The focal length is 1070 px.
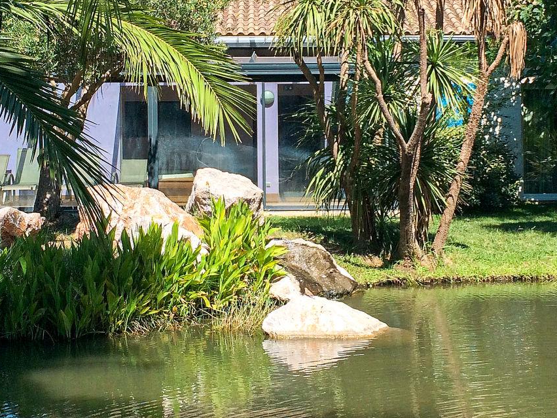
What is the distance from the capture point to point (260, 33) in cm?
1864

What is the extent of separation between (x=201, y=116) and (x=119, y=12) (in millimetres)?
1265

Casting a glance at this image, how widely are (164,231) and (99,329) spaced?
5.43 ft

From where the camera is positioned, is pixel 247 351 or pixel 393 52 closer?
pixel 247 351

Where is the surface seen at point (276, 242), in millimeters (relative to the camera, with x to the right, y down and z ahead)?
(-21, 352, 11485)

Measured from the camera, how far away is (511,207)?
741 inches

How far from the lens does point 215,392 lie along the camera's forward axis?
827cm

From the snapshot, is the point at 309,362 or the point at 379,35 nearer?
the point at 309,362

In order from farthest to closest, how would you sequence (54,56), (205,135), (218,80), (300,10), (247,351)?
1. (205,135)
2. (54,56)
3. (300,10)
4. (247,351)
5. (218,80)

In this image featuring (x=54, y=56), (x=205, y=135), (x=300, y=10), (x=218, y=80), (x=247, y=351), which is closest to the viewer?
(x=218, y=80)

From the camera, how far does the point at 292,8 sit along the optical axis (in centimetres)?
1250

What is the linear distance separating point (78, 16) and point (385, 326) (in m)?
4.48

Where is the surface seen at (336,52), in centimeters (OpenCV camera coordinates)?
(70, -187, 1268)

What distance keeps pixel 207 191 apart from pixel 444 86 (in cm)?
328

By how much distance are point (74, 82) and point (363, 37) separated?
425 centimetres

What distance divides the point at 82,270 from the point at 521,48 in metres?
5.46

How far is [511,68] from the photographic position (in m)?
12.0

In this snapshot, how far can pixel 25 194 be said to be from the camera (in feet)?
59.9

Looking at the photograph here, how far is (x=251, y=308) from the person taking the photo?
10.8 m

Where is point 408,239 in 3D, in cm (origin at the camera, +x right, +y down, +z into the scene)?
(157, 36, 1306)

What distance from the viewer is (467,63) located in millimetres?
13454

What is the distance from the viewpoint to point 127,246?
33.8ft
